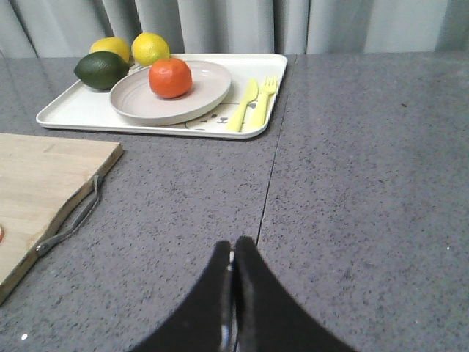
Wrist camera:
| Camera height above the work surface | 11.1 in |
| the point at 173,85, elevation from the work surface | 1.4 in |
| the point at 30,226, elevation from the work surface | 0.6 in |
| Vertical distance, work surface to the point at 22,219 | 0.6 in |
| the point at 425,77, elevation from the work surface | 0.0 in |
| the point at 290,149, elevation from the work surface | 0.0 in |
